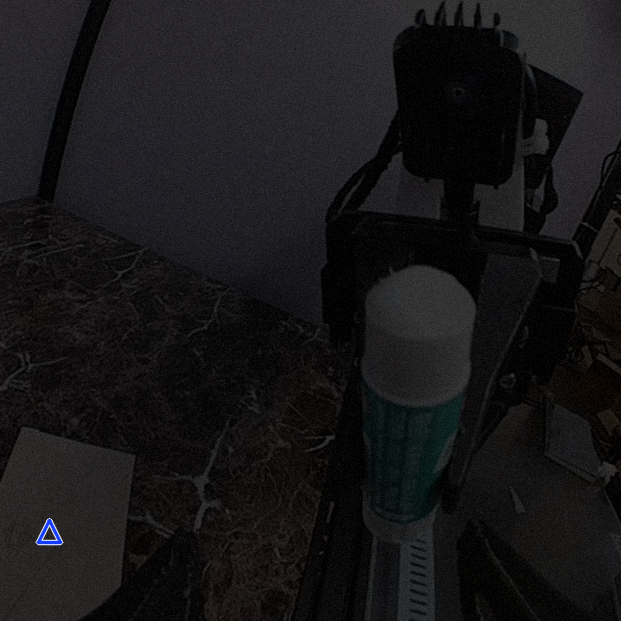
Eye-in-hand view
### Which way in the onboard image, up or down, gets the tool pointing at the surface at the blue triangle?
Down.

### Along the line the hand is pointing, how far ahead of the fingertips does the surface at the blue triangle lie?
~10.6cm.

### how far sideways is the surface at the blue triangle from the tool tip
Left by 20.4cm.

